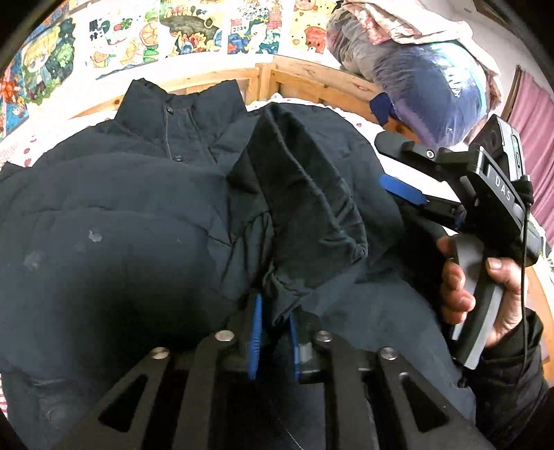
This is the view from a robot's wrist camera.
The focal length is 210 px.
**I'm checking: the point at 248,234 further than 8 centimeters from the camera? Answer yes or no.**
yes

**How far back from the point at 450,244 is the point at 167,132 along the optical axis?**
Along the depth axis, the point at 167,132 lies beyond the point at 450,244 by 11.2 centimeters.

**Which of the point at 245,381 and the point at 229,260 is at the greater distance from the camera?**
Of the point at 245,381 and the point at 229,260, the one farther from the camera is the point at 229,260.

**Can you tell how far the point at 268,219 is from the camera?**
The range from the camera to the point at 268,219 is 13.3 centimeters.

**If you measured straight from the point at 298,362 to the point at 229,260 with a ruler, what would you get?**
A straight line from the point at 298,362 to the point at 229,260 would be 8.2 centimeters long.

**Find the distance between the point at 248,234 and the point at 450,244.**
The estimated distance from the point at 450,244 to the point at 248,234 is 16.5 centimeters.

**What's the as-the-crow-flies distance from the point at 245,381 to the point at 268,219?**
The estimated distance from the point at 268,219 to the point at 245,381 is 9.4 centimeters.

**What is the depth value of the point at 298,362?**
Seen from the camera, the point at 298,362 lies at a depth of 6.8 centimeters.

